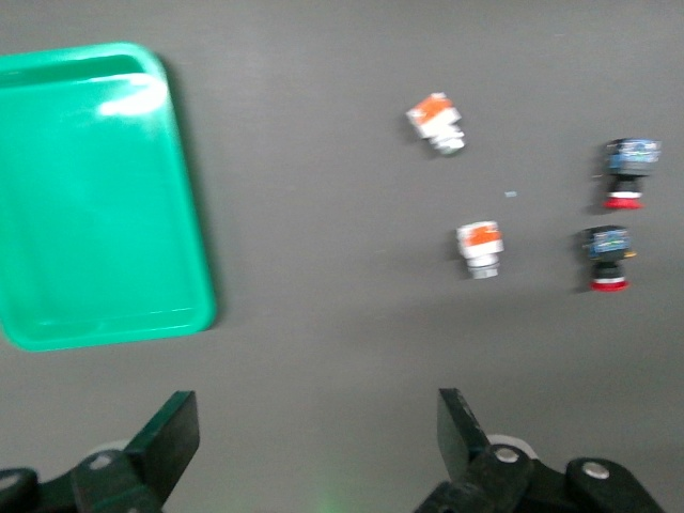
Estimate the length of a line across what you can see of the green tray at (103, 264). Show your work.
True size: about 33.6 cm
Edge pixels: (75, 48), (111, 342)
Apparent size = sqrt((111 - 75)^2 + (342 - 48)^2) = 296 px
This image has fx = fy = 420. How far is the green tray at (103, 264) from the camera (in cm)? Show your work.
Distance = focal length * true size / apparent size = 420 * 33.6 / 296 = 47.7 cm
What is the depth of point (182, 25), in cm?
44.8
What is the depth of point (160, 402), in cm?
56.7
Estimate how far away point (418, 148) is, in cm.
48.0
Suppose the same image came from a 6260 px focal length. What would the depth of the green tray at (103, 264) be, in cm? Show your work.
Distance = focal length * true size / apparent size = 6260 * 33.6 / 296 = 710.6 cm
